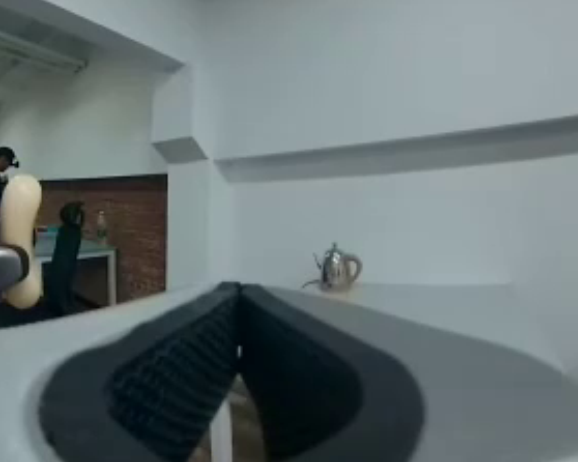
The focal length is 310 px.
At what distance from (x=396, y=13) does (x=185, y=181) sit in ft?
5.175

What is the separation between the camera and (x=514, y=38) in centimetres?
107.1

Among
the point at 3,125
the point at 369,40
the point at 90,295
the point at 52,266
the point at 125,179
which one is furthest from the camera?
the point at 3,125

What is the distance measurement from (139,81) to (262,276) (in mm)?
1884

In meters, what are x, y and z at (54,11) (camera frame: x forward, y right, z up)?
(0.995, -1.123, 0.991)

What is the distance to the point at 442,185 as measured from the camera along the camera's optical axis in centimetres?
144.4

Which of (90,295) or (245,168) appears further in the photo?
(90,295)

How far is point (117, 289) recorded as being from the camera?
2.695 m

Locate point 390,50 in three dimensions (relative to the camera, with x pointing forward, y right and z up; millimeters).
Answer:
(1323, 516, 825)

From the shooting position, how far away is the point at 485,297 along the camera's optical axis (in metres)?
1.253

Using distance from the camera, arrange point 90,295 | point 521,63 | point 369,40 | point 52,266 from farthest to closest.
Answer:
1. point 90,295
2. point 52,266
3. point 369,40
4. point 521,63

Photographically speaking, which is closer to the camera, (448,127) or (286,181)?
(448,127)

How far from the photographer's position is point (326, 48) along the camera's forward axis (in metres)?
1.459

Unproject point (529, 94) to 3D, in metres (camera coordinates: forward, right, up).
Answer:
(1.093, 1.025, 0.488)

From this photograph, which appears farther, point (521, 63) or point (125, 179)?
point (125, 179)

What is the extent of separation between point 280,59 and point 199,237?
1171 millimetres

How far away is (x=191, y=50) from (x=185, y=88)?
28.5cm

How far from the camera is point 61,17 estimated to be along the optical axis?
3.457 ft

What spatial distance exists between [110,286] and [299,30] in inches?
102.52

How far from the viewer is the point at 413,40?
1.268m

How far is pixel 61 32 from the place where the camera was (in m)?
2.428

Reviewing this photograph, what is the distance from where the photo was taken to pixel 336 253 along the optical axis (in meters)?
1.569

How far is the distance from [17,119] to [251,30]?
15.865ft
